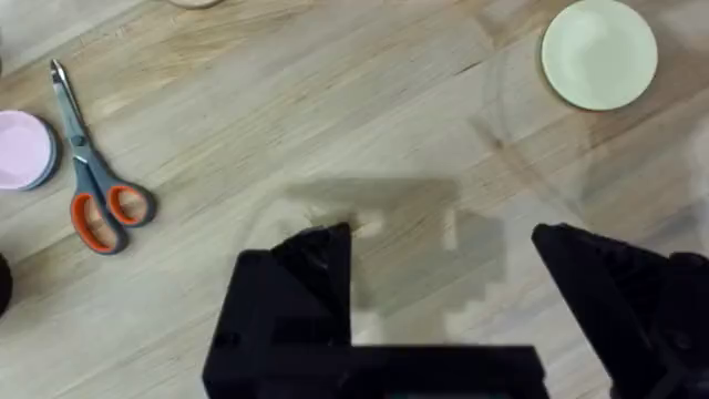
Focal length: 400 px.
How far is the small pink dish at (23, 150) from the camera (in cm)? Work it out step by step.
True size ≈ 7.6 cm
Edge pixels: (30, 113), (30, 188)
Apparent size = 188 - 113 = 75 px
Distance from the camera = focal length * true size / apparent size = 400 * 7.6 / 75 = 40.5 cm
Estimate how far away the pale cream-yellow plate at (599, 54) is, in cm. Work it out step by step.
True size ≈ 11.5 cm
Edge pixels: (540, 55), (657, 55)
Apparent size = 657 - 540 = 117 px
Distance from the camera = focal length * true size / apparent size = 400 * 11.5 / 117 = 39.3 cm
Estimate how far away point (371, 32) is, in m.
0.42
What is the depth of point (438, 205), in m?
0.41
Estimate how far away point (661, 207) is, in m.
0.40
